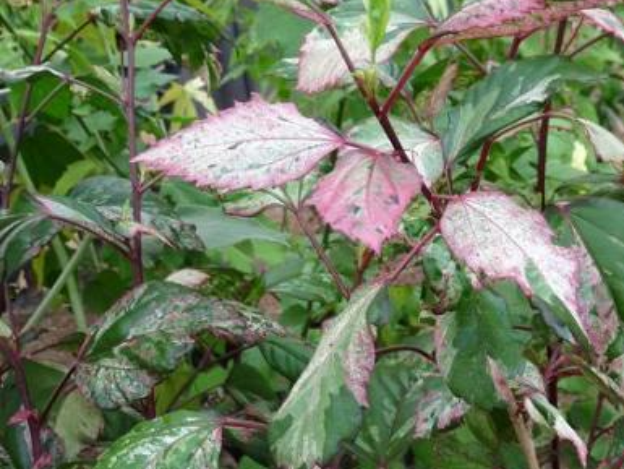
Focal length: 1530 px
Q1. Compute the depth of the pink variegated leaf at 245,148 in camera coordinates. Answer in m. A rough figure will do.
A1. 0.71 m from the camera.

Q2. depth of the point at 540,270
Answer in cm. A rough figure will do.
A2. 69 cm or so.

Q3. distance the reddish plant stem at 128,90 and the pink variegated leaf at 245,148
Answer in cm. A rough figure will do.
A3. Looks like 23 cm.

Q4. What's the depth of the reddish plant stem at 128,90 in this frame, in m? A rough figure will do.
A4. About 0.91 m from the camera.

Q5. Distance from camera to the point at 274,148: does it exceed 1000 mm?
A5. No.

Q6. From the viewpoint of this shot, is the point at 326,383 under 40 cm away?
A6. No.

